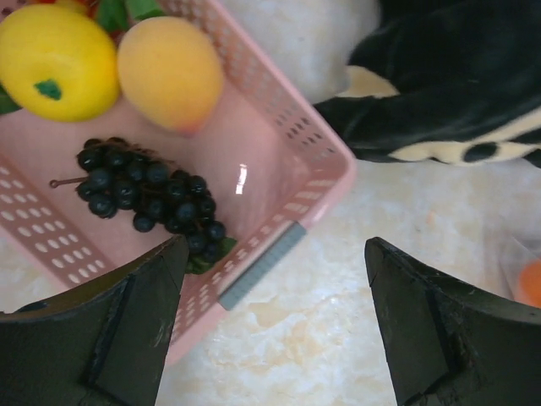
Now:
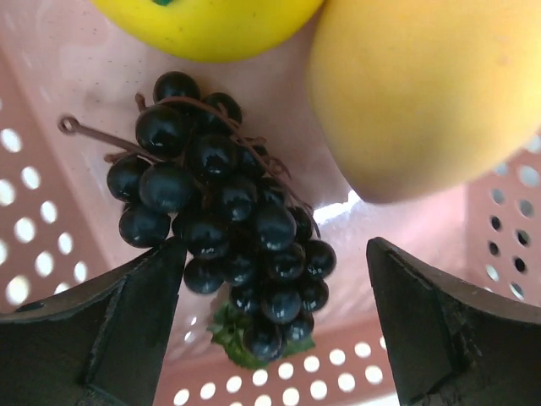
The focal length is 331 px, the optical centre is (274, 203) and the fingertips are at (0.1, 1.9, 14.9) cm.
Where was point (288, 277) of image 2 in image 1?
[180, 194]
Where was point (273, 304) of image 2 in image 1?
[179, 211]
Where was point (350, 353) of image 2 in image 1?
[260, 235]
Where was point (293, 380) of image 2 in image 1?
[235, 268]
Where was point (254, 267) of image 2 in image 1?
[163, 201]
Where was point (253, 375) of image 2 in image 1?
[212, 278]
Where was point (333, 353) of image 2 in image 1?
[251, 240]
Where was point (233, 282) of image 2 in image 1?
[155, 214]
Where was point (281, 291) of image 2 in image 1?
[181, 204]
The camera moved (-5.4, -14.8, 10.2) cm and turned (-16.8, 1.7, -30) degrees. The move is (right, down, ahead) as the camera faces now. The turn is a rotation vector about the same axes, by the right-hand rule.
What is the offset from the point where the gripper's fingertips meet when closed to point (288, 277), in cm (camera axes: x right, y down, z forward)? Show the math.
Match in image 1: (180, 194)
Lens distortion: small
With the camera's turn undone = (180, 194) rotated by (16.8, -1.7, 30) degrees = (207, 43)
Disparity in y = 43 − 277 = -234 px
Pixels from centre = 43 − 203 = -160 px
Depth = (focal length × move down − pixels from centre × move ahead) / disparity = (331 × (-14.8) − (-160) × 10.2) / (-234) = (-4898.8 − (-1632)) / (-234) = -3266.8 / (-234) = 14.0 cm
Right of the camera = (x − centre x) × depth / focal length = (288 − 274) × 14.0 / 331 = 0.6 cm
Down from the camera = (y − centre y) × depth / focal length = (277 − 203) × 14.0 / 331 = 3.1 cm
Offset = (right, down, depth) − fingertips = (0.6, 3.1, 14.0) − (0.1, 1.9, 14.9) = (0.5, 1.2, -0.9) cm
Would the fingertips close on that exact spot? yes
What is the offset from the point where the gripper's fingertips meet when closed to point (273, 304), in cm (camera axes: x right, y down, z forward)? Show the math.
Match in image 1: (179, 211)
Lens distortion: small
With the camera's turn undone = (179, 211) rotated by (16.8, -1.7, 30) degrees = (198, 60)
Disparity in y = 60 − 304 = -244 px
Pixels from centre = 60 − 203 = -143 px
Depth = (focal length × move down − pixels from centre × move ahead) / disparity = (331 × (-14.8) − (-143) × 10.2) / (-244) = (-4898.8 − (-1458.6)) / (-244) = -3440.2 / (-244) = 14.1 cm
Right of the camera = (x − centre x) × depth / focal length = (273 − 274) × 14.1 / 331 = 0.0 cm
Down from the camera = (y − centre y) × depth / focal length = (304 − 203) × 14.1 / 331 = 4.3 cm
Offset = (right, down, depth) − fingertips = (0.0, 4.3, 14.1) − (0.1, 1.9, 14.9) = (-0.1, 2.4, -0.8) cm
Would the fingertips close on that exact spot? yes
